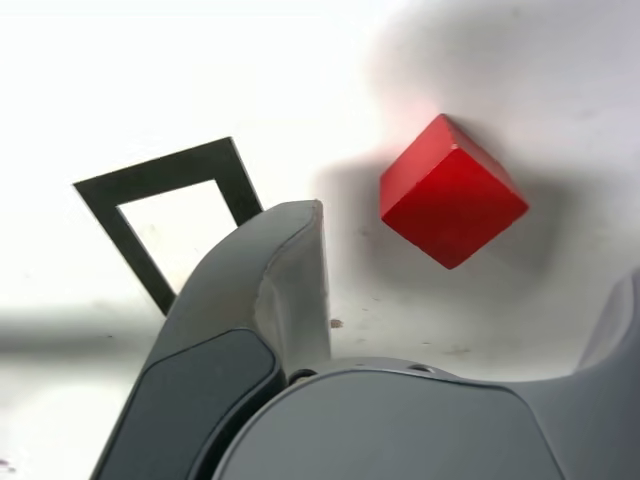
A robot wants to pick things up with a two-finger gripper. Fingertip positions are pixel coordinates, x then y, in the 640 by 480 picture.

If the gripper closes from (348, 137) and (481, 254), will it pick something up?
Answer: Yes

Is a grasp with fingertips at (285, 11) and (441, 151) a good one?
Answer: No

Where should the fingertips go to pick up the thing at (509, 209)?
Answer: [[390, 240], [515, 112]]

